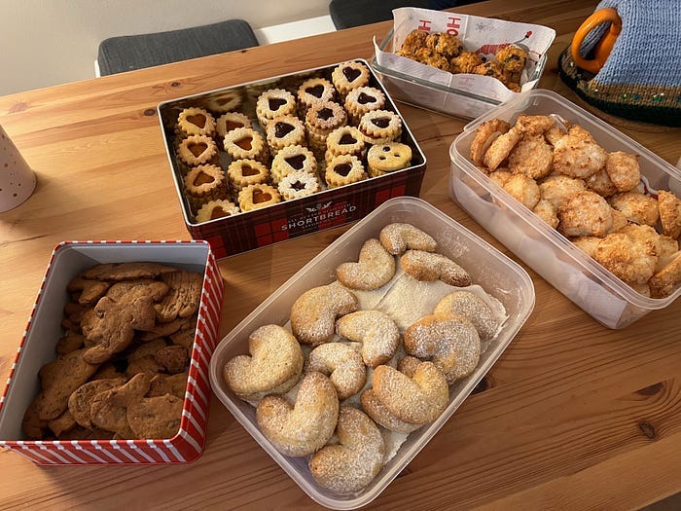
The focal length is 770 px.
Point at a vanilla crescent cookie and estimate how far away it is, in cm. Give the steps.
Pixel: (350, 455)
Endpoints: (332, 491), (368, 417)
Apparent size = sqrt((368 - 332)^2 + (491 - 417)^2) = 82 px
Actual size ≈ 6.6 cm
Depth = focal length * actual size / apparent size = 770 * 6.6 / 82 = 62.0 cm
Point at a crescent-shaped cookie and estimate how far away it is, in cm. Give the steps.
Pixel: (301, 417)
Endpoints: (269, 441), (335, 390)
Apparent size = sqrt((335 - 269)^2 + (441 - 390)^2) = 83 px
Actual size ≈ 6.7 cm
Depth = focal length * actual size / apparent size = 770 * 6.7 / 83 = 62.2 cm
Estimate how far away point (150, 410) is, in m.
0.614
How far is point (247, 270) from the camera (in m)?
0.759
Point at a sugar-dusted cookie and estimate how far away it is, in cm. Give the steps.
Pixel: (368, 268)
Endpoints: (340, 282), (391, 254)
Apparent size = sqrt((391 - 340)^2 + (282 - 254)^2) = 58 px
Actual size ≈ 5.4 cm
Depth = focal length * actual size / apparent size = 770 * 5.4 / 58 = 71.7 cm
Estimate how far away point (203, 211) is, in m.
0.754
